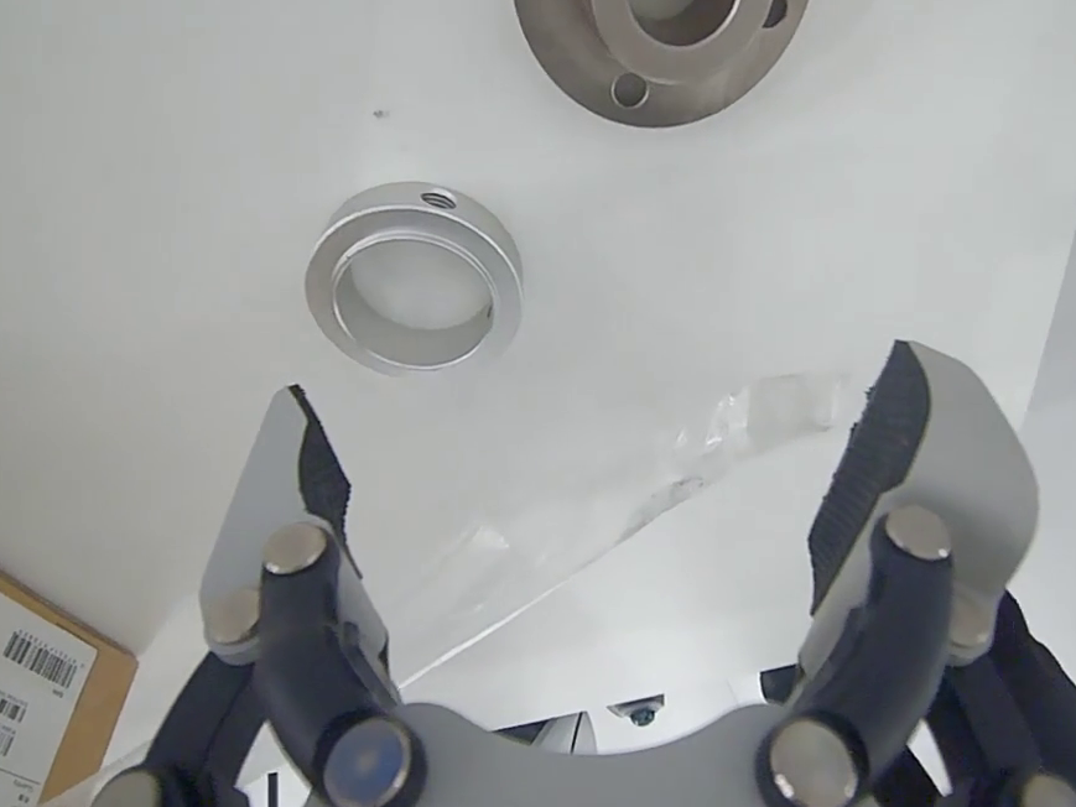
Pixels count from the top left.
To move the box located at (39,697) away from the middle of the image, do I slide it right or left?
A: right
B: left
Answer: B: left
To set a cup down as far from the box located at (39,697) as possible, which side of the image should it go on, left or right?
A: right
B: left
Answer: A: right
